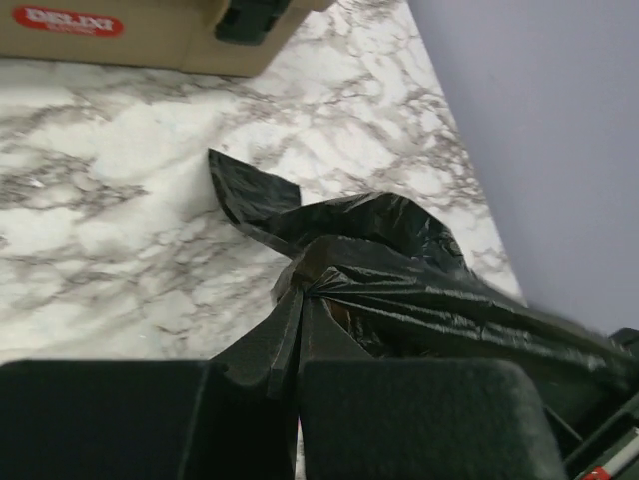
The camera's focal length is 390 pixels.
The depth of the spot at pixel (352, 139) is 56.2 centimetres.
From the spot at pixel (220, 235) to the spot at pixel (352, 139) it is 25.3 centimetres.
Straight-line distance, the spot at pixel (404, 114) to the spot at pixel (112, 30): 43.9 centimetres.
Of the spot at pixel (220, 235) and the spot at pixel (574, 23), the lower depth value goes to the spot at pixel (220, 235).
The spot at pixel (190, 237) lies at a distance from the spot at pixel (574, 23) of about 62.2 centimetres.
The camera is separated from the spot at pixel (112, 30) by 34.6 centimetres.
